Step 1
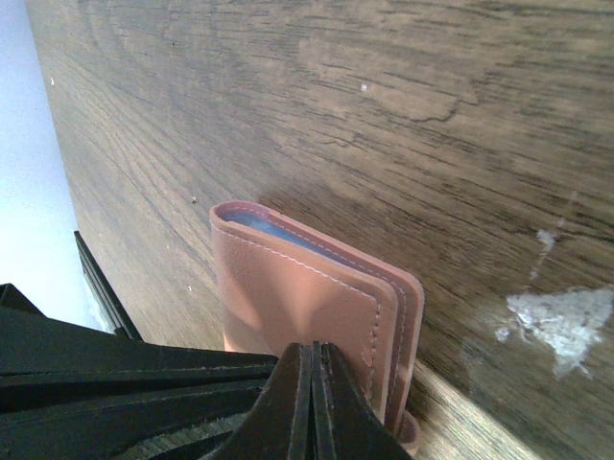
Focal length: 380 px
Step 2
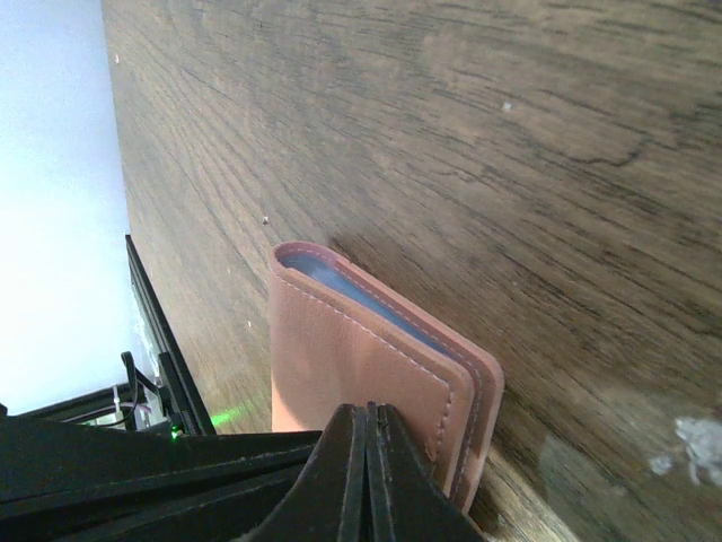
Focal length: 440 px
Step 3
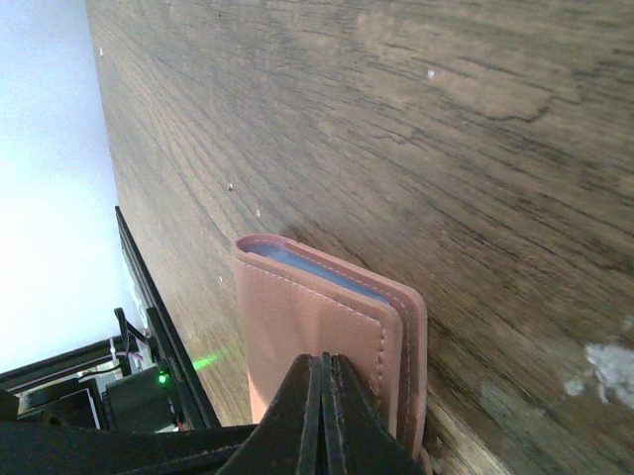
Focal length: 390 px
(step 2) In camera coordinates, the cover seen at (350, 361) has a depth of 4.0 in.
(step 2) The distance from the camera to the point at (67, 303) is 23.3 in.
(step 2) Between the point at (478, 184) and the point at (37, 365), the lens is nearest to the point at (478, 184).
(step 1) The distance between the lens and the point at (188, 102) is 6.0 in.
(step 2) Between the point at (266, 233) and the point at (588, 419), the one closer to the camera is the point at (588, 419).
